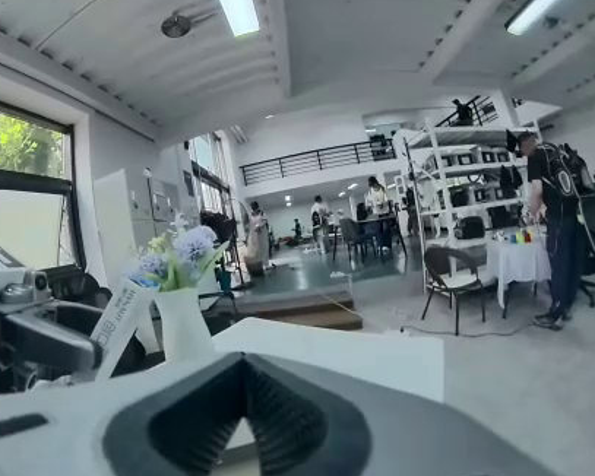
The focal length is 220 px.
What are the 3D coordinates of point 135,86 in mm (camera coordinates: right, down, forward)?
(-1630, -1656, 1684)

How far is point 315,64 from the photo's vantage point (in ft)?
7.331

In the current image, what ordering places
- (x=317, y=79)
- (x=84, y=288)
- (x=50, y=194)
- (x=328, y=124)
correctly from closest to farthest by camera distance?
(x=84, y=288), (x=50, y=194), (x=317, y=79), (x=328, y=124)

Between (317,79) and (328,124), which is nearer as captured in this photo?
(317,79)

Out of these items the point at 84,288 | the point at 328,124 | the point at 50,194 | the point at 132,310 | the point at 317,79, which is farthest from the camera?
the point at 328,124

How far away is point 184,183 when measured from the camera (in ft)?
11.016

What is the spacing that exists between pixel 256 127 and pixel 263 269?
2680mm

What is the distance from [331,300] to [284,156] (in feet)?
9.057

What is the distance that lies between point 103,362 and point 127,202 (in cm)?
185.3

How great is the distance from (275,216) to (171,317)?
3849 mm

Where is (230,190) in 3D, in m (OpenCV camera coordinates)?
(-1.241, -0.907, 3.963)

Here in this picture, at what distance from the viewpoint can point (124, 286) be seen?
0.439 feet

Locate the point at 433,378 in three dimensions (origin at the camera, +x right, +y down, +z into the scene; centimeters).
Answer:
(29.6, 28.6, 39.4)

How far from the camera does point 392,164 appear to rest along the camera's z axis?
160.52 inches

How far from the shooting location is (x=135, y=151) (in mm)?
2126

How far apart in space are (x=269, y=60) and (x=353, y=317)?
2.804 m

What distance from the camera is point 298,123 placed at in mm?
3946

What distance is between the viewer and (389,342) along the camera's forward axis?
1.878ft

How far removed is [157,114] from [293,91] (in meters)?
1.780

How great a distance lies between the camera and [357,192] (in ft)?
13.411

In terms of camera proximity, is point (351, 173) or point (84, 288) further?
point (351, 173)

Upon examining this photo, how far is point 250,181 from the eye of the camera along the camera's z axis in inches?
157.40
